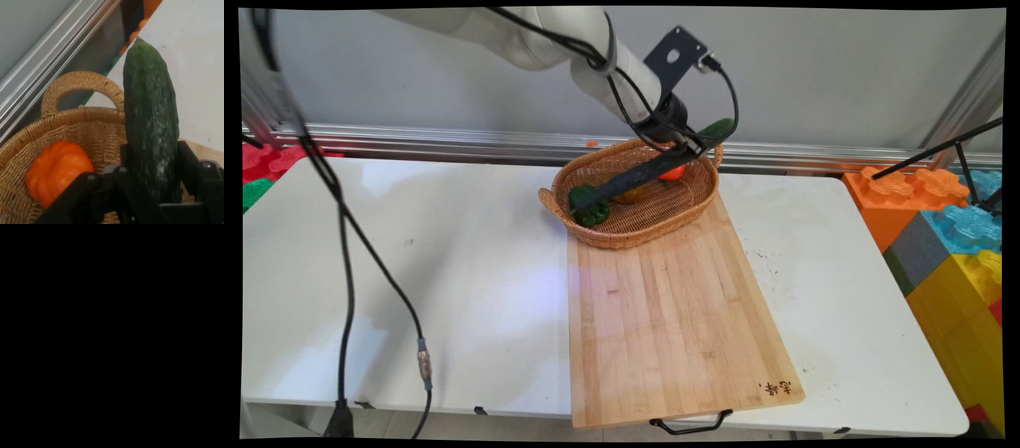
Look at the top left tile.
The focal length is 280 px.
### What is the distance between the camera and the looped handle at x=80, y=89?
Estimated at 33.5 centimetres.

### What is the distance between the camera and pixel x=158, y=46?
Estimated at 51.8 centimetres.

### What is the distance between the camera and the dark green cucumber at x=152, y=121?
Estimated at 16.3 centimetres.

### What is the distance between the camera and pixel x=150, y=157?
Estimated at 15.9 centimetres.

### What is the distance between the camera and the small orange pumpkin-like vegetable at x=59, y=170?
Estimated at 31.6 centimetres.

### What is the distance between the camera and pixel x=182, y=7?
Estimated at 56.9 centimetres.

